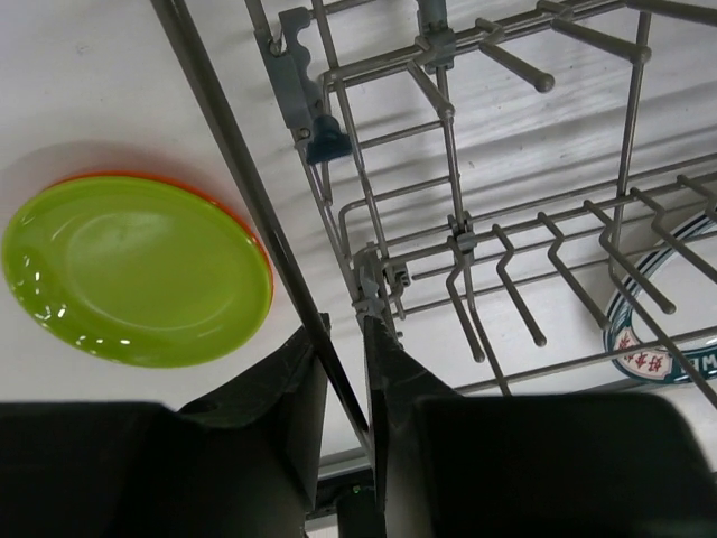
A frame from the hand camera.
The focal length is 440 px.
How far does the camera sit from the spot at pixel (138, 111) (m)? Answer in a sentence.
In camera coordinates, the spot at pixel (138, 111) has a depth of 0.219 m.

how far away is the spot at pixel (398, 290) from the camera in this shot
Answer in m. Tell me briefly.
The depth of the spot at pixel (398, 290) is 0.251 m.

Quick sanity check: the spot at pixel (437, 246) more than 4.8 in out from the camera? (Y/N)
Y

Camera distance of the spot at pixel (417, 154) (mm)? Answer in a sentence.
The z-distance from the camera to the spot at pixel (417, 154) is 249 mm.

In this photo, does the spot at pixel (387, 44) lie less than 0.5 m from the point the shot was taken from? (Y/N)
Y

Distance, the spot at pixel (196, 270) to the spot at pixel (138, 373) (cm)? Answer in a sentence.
The straight-line distance between the spot at pixel (196, 270) and the spot at pixel (138, 373) is 12.8 cm.

